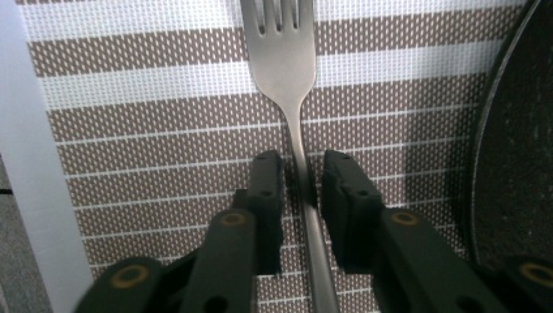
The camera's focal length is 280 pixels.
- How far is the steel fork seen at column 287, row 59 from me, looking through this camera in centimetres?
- about 10.0 cm
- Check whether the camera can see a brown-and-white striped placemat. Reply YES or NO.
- YES
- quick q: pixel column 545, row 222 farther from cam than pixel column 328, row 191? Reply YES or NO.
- YES
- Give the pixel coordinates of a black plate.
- column 515, row 162
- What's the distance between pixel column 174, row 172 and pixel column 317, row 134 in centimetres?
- about 5.7 cm
